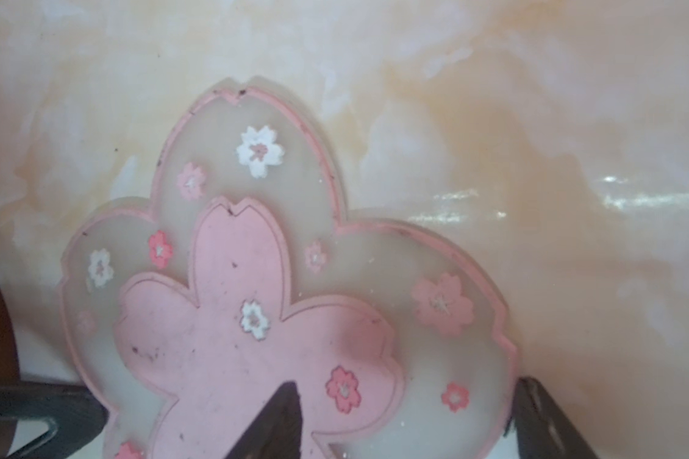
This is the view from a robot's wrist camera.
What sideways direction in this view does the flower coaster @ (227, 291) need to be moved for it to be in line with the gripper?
Right
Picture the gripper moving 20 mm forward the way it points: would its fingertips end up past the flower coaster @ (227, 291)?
No
